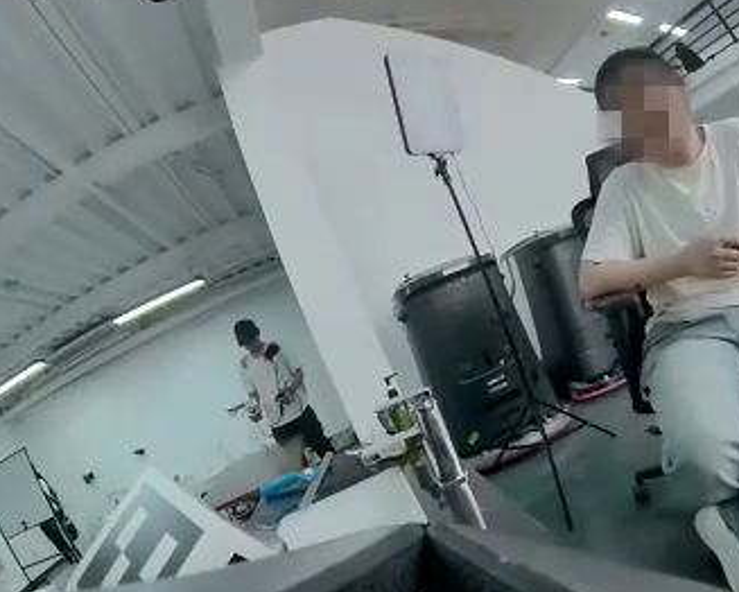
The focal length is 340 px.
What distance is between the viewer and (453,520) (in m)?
0.40

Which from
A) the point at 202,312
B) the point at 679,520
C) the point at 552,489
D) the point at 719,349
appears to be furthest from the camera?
the point at 202,312

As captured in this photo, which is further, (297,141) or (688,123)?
(297,141)

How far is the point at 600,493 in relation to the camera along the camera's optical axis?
0.89 metres

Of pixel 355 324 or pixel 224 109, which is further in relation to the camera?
pixel 224 109

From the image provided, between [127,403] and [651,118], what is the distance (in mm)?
5137

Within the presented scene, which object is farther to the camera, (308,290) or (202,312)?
(202,312)

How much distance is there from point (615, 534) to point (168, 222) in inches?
148.74

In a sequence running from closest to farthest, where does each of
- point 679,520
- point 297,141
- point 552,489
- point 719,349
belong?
point 719,349
point 679,520
point 552,489
point 297,141

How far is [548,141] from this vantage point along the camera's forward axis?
266.5cm

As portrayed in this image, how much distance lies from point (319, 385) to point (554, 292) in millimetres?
3053

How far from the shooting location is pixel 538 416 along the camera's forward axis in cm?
113.5

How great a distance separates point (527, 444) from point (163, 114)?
2782 mm

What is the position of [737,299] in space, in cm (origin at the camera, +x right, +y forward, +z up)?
(77.5, 48.3, 3.2)

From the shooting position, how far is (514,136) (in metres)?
2.62

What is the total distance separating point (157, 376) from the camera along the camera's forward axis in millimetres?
3892

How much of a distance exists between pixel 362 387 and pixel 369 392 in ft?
0.11

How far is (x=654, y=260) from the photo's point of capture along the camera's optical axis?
23.19 inches

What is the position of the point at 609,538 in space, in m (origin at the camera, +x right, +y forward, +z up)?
(0.701, 0.688, -0.707)

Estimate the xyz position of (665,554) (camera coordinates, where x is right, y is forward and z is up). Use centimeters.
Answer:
(76.6, 51.9, -65.7)

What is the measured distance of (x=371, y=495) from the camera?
623mm

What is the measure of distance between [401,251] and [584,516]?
177.1 cm

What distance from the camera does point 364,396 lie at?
135.4 centimetres
